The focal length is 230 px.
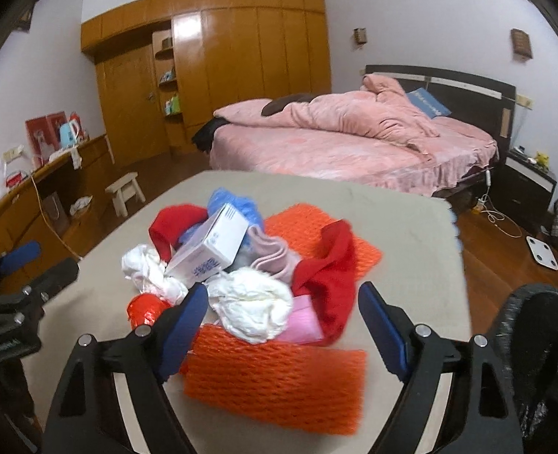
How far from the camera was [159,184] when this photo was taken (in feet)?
6.67

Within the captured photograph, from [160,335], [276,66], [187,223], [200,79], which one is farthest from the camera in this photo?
[276,66]

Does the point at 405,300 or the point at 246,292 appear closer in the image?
the point at 246,292

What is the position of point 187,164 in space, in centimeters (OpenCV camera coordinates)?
(-111.2, -75.5, 248.1)

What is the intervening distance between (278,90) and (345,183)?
10.003ft

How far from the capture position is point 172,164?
8.468 feet

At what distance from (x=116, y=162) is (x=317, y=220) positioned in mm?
3803

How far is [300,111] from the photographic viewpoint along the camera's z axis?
1080mm

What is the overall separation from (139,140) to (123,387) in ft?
12.06

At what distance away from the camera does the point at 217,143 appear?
134.9 cm

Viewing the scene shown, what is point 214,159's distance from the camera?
5.120 feet

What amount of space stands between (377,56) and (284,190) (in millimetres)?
2845

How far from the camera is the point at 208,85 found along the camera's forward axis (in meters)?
2.41

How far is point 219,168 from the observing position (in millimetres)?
1366

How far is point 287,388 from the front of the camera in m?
0.12

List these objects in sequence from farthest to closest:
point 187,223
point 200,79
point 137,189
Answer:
1. point 200,79
2. point 137,189
3. point 187,223

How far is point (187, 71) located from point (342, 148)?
262.8cm

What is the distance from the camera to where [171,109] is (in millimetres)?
2493

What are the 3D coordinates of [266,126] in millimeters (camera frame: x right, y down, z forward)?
(-72, -578, 1208)

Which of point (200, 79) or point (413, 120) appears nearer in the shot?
point (413, 120)

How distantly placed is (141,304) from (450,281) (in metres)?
0.33

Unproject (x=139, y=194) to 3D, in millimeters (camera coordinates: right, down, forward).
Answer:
(-1189, -277, 1628)

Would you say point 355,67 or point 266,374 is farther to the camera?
point 355,67
